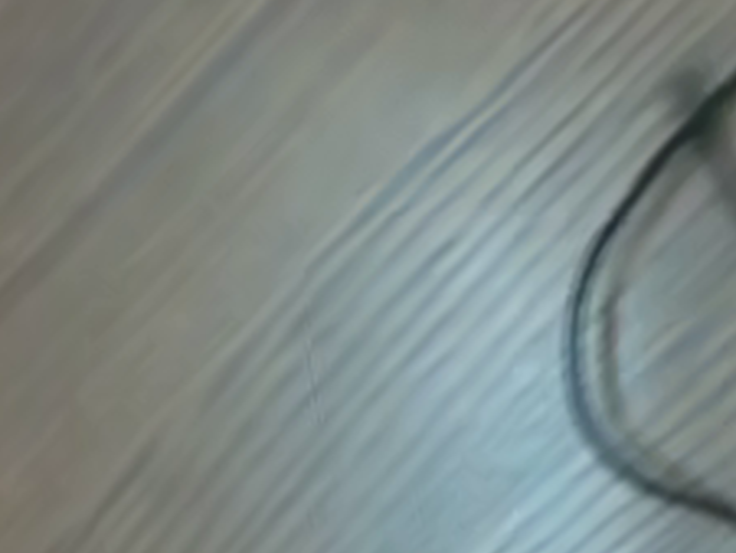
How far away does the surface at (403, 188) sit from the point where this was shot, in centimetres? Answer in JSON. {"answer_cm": 41.0}
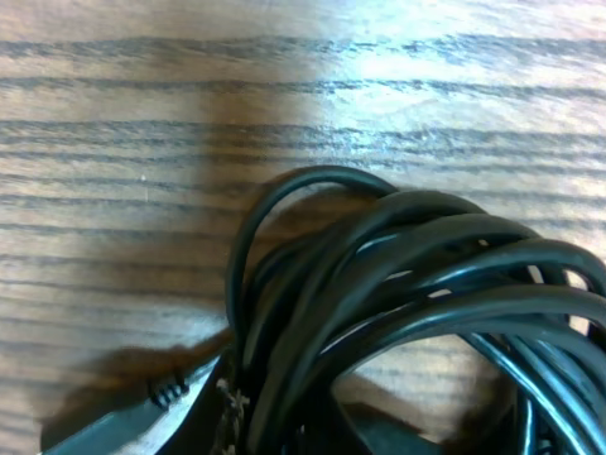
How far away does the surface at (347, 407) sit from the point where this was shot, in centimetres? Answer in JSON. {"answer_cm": 11.5}
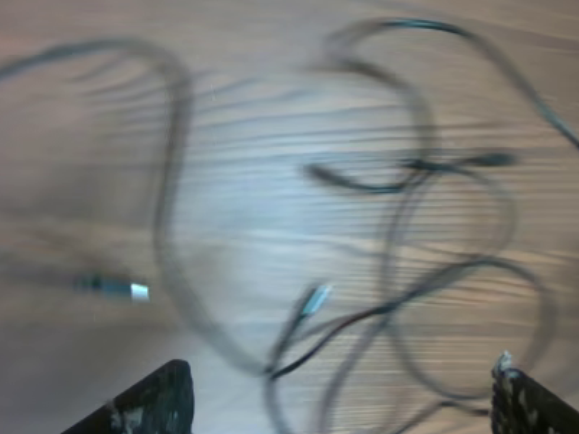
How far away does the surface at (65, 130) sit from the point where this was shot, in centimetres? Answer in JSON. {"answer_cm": 35.0}
